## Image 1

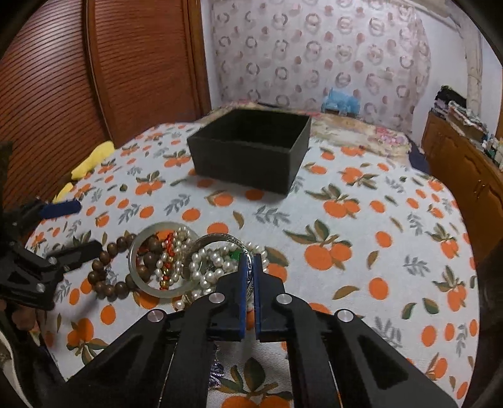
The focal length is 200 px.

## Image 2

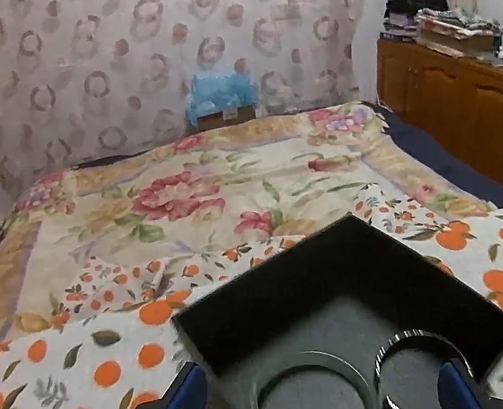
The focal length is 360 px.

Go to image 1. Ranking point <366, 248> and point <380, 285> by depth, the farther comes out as point <366, 248>.
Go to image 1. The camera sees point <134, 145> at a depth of 37.6 cm.
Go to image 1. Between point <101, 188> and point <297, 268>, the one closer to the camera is point <297, 268>.
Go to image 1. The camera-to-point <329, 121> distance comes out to 114.8 cm.
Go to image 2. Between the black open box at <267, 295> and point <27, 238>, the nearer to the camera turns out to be the black open box at <267, 295>.
